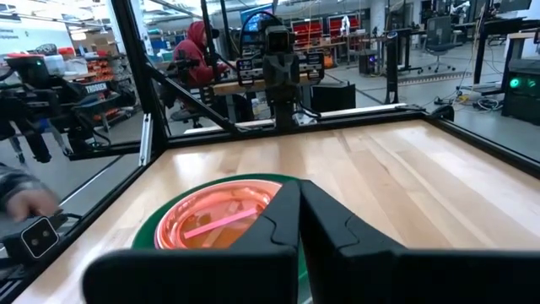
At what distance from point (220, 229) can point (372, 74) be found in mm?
5769

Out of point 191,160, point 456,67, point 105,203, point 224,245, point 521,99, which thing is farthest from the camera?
point 456,67

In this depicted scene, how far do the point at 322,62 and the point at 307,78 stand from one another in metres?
0.045

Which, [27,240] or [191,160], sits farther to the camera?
[191,160]

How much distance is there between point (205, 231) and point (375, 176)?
0.997 feet

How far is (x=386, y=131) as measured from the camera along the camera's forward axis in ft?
2.269

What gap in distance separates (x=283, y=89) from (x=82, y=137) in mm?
567

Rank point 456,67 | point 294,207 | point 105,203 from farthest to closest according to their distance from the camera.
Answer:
point 456,67 → point 105,203 → point 294,207

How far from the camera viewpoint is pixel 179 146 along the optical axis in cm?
77.8

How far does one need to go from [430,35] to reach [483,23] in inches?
54.64

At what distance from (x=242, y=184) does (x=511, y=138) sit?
329.1cm

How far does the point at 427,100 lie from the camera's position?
12.938ft

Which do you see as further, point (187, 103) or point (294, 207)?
point (187, 103)

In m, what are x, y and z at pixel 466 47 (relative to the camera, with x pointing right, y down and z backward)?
(3.553, -1.896, -4.910)

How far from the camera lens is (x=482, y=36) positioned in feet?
11.975

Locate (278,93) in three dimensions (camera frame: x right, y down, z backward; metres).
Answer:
(0.026, -0.155, -0.717)

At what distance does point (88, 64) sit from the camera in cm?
397.6

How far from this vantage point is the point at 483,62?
4193mm

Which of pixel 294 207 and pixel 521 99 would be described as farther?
pixel 521 99

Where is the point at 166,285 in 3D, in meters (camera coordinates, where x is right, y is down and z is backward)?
(-0.014, 0.018, -0.037)

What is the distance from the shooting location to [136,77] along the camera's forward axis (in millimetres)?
700

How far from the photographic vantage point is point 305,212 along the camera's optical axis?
8.8 cm

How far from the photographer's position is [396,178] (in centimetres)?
46.6
